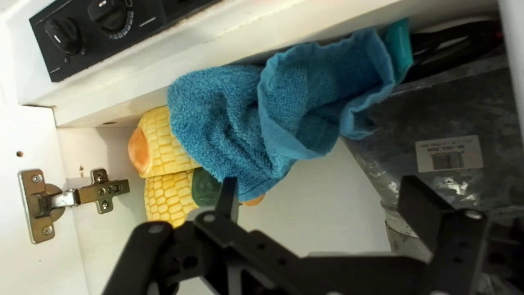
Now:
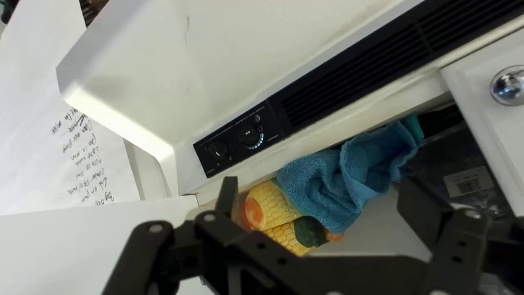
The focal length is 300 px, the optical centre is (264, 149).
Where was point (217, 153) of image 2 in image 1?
[56, 38]
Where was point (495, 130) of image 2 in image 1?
out of view
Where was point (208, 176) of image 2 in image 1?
[53, 79]
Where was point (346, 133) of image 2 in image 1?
[279, 35]
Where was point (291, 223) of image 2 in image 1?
[190, 172]
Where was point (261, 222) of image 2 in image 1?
[145, 164]
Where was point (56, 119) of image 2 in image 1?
out of view
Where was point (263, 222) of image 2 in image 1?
[147, 165]
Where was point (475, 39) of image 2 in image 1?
out of view
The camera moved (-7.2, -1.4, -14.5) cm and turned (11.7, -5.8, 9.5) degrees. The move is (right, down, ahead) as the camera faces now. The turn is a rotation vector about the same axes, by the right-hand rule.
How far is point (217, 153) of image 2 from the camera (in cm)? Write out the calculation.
In image 1: (56, 38)
Lens distortion: small
Without the rotation = (56, 38) rotated by (-11.7, 5.8, -9.5) degrees = (96, 137)
Parallax in x = 96 − 217 = -121 px
Pixels from centre = 96 − 264 = -168 px
Depth = (focal length × move right − pixels from centre × move ahead) ÷ parallax = (300 × (-7.2) − (-168) × (-14.5)) ÷ (-121) = (-2160 − 2436) ÷ (-121) = -4596 ÷ (-121) = 38.0 cm
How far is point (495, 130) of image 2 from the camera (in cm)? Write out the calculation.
In image 1: out of view, so can't triangulate
Depth ≈ 25.9 cm
